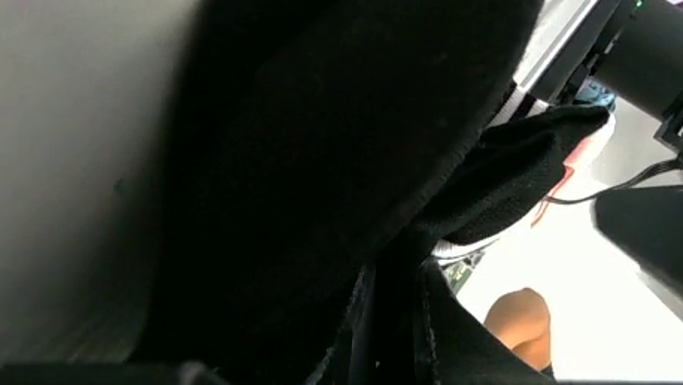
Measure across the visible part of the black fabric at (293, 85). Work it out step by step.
Physical size ~ 3.9 cm
Endpoints: (196, 48), (467, 151)
Apparent size = sqrt((467 - 196)**2 + (151 - 48)**2) = 290 px
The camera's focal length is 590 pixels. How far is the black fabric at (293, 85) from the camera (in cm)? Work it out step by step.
Distance = focal length * physical size / apparent size = 590 * 3.9 / 290 = 7.9 cm
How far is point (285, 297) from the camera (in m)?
0.088
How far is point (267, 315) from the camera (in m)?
0.089
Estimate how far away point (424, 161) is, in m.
0.083
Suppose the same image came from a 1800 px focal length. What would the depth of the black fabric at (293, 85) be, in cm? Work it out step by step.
Distance = focal length * physical size / apparent size = 1800 * 3.9 / 290 = 24.2 cm
